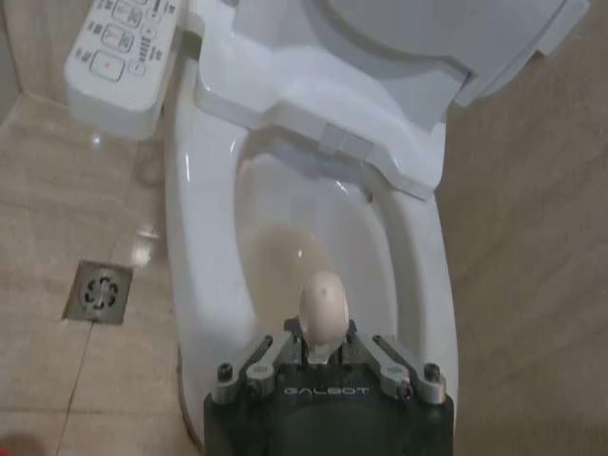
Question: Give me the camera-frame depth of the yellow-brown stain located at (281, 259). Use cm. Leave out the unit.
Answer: 52.5

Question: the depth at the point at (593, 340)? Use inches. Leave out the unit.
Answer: 20.7

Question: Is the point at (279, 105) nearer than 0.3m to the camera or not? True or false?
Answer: False.

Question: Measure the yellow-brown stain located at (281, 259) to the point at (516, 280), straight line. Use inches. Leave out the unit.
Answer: 20.0

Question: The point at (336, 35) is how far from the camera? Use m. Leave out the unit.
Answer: 0.405

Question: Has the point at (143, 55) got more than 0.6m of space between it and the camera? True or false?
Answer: False.

